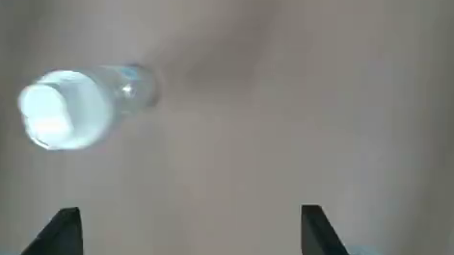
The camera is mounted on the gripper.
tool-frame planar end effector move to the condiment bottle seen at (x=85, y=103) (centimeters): left 10.2 / up 1.4
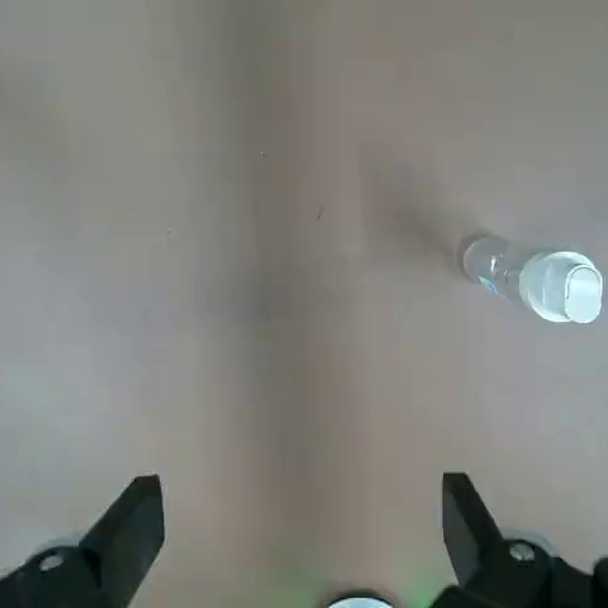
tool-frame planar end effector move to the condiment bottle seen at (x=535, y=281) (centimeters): right 17.7 / up 4.5
